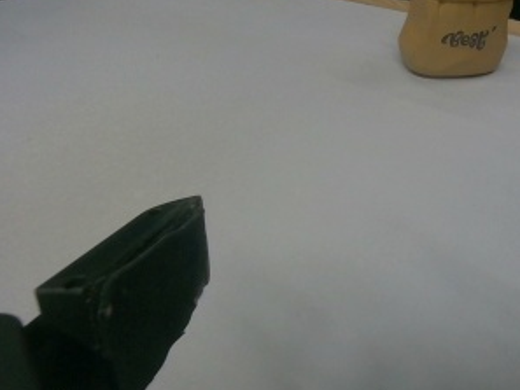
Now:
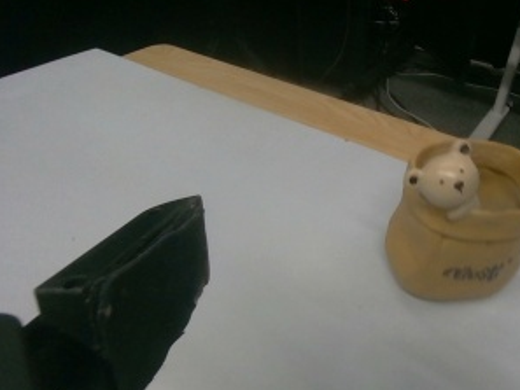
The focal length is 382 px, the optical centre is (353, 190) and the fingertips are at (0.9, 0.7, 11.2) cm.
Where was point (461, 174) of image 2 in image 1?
out of view
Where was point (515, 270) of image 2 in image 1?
[503, 47]
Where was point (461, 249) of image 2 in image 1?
[454, 12]
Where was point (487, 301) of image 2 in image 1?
[479, 79]
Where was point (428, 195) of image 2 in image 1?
out of view
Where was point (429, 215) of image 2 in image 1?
out of view
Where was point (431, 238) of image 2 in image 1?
[431, 6]
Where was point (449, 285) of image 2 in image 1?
[446, 54]
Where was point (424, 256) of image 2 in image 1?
[426, 27]
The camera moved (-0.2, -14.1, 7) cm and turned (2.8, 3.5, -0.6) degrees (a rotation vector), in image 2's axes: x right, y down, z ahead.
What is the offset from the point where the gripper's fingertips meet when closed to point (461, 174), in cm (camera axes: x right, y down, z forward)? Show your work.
Same point in image 1: out of view, so can't triangulate
Depth ≈ 17.4 cm
Right of the camera = (x - centre x) · depth / focal length = (461 - 353) · 17.4 / 382 = 4.9 cm
Down from the camera = (y - centre y) · depth / focal length = (174 - 190) · 17.4 / 382 = -0.7 cm
From the fingertips = (right, down, depth) - fingertips = (4.9, -0.7, 17.4) - (0.9, 0.7, 11.2) = (4.0, -1.4, 6.2) cm
Between the fingers? no
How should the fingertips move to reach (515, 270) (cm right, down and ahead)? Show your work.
Same point in image 1: (503, 47)
Lens distortion: small
Without the rotation = (503, 47) rotated by (-2.8, -3.5, 0.6) degrees = (476, 72)
Disparity in y = 72 - 270 = -198 px
Pixels from centre = 72 - 190 = -118 px
Depth = (focal length · move down - pixels from centre · move ahead) / disparity = (382 · (-14.1) - (-118) · 7) / (-198) = (-5386.2 - (-826)) / (-198) = -4560.2 / (-198) = 23.0 cm
Right of the camera = (x - centre x) · depth / focal length = (515 - 353) · 23.0 / 382 = 9.8 cm
Down from the camera = (y - centre y) · depth / focal length = (270 - 190) · 23.0 / 382 = 4.8 cm
From the fingertips = (right, down, depth) - fingertips = (9.8, 4.8, 23.0) - (0.9, 0.7, 11.2) = (8.9, 4.1, 11.8) cm
Between the fingers? no
